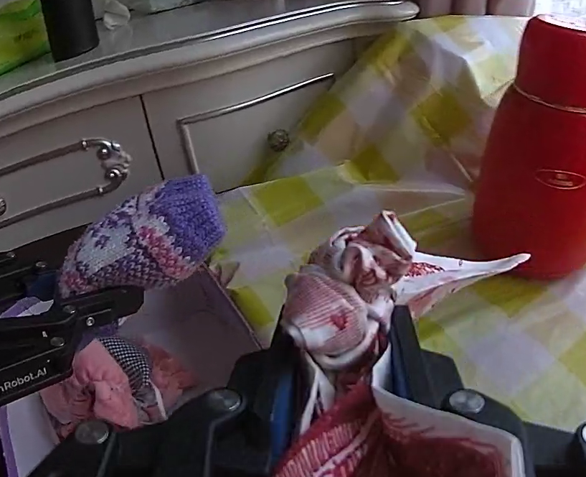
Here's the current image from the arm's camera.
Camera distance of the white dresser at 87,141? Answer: The camera is 47.2 cm from the white dresser at 87,141.
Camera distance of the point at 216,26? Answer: The camera is 44.9 cm from the point at 216,26.
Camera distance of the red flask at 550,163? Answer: The camera is 30.8 cm from the red flask at 550,163.
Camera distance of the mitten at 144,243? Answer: The camera is 21.4 cm from the mitten at 144,243.
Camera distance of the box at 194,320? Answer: The camera is 52.6 cm from the box at 194,320.
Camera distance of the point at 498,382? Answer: The camera is 29.6 cm from the point at 498,382.
